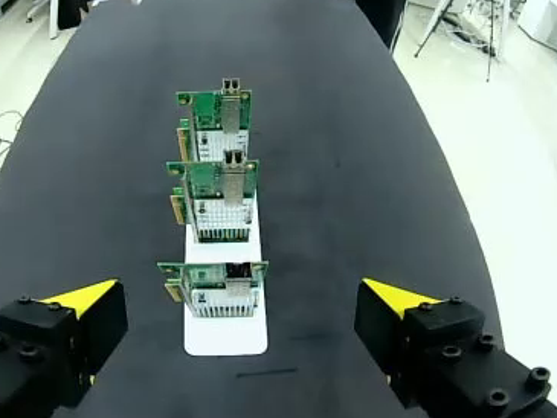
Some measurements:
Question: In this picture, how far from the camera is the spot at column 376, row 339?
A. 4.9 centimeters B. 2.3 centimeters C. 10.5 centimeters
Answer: C

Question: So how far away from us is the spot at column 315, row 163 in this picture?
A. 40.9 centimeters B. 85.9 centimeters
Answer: A

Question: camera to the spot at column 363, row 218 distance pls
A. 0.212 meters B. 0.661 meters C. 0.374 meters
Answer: C

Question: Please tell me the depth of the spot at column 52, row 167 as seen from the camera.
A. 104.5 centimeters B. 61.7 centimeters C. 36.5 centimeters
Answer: C

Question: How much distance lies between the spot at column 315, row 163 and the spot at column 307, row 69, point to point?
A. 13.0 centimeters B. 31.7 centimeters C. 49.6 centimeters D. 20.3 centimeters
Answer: D

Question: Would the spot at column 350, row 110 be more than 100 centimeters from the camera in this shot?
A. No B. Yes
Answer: A

